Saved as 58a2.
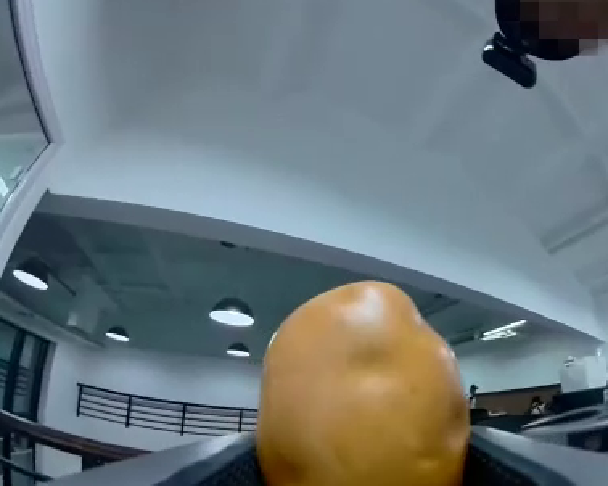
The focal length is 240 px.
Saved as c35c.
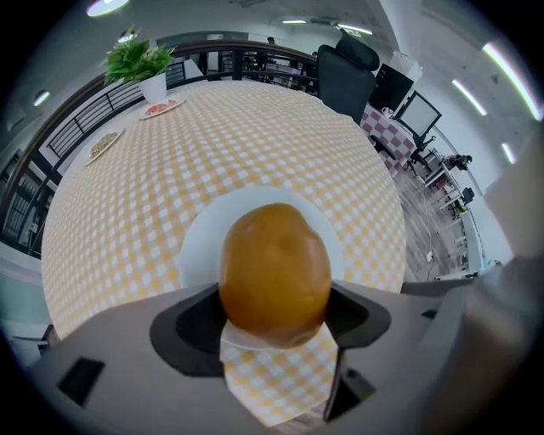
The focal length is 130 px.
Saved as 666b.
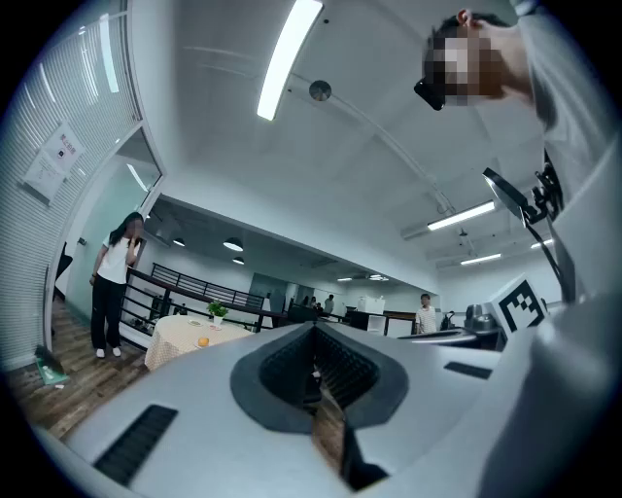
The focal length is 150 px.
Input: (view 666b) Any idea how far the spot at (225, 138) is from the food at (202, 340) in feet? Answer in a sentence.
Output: The spot at (225, 138) and the food at (202, 340) are 10.8 ft apart.
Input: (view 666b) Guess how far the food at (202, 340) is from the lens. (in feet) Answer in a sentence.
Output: The food at (202, 340) is at a depth of 2.6 ft.
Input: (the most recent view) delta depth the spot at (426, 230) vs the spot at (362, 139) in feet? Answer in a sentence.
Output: Measured from the camera, the spot at (426, 230) sits behind the spot at (362, 139) by 4.0 ft.
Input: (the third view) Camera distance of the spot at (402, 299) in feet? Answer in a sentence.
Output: The spot at (402, 299) is at a depth of 17.8 ft.
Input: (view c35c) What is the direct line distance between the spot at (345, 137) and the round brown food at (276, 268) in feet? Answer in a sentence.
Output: The real-world distance between the spot at (345, 137) and the round brown food at (276, 268) is approximately 1.2 ft.
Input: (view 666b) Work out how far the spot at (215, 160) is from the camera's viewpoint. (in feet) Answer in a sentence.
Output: The spot at (215, 160) sits 6.8 ft from the camera.
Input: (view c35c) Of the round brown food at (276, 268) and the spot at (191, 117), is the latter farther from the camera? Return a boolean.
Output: True
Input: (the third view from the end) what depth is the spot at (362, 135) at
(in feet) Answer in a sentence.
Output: The z-distance from the camera to the spot at (362, 135) is 7.7 ft.
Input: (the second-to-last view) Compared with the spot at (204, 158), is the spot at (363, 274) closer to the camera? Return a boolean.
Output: True
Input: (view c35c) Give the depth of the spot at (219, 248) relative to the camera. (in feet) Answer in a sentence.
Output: The z-distance from the camera to the spot at (219, 248) is 0.4 ft.
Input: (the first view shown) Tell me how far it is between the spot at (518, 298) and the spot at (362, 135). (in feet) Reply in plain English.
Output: Straight-line distance, the spot at (518, 298) to the spot at (362, 135): 7.5 ft.
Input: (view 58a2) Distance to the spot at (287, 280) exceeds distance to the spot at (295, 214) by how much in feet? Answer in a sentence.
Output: Depth-wise, the spot at (287, 280) exceeds the spot at (295, 214) by 9.7 ft.
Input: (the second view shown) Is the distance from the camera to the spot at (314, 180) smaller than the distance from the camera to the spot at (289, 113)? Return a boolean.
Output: True
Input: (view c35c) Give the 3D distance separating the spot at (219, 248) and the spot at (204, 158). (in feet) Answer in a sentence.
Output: The segment joining the spot at (219, 248) and the spot at (204, 158) has a length of 0.4 ft.
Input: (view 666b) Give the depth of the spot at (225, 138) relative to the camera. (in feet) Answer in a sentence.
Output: The spot at (225, 138) sits 7.3 ft from the camera.
